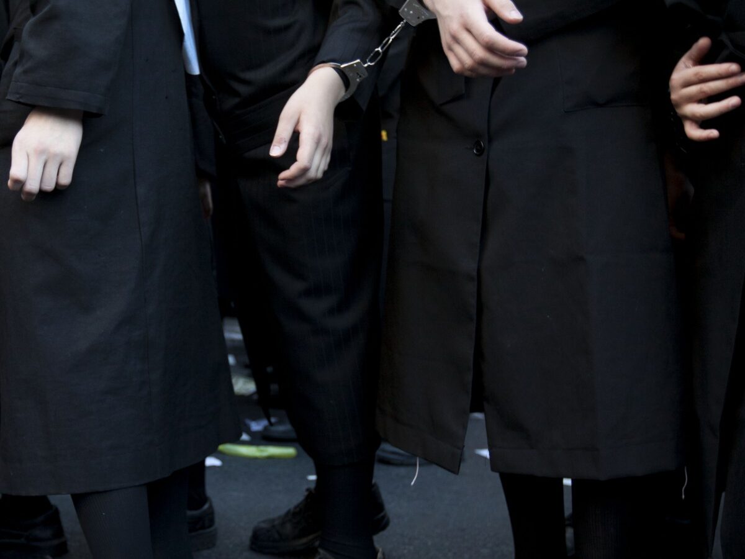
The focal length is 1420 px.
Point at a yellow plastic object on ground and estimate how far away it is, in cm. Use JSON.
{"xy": [257, 451], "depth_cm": 293.8}
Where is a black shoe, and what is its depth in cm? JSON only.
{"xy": [202, 528], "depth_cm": 239.2}
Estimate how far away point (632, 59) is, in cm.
173.2
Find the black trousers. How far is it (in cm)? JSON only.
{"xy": [313, 282], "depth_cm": 208.6}
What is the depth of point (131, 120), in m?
1.84
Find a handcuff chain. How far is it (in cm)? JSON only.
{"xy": [383, 46], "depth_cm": 188.7}
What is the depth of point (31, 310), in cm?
180.1
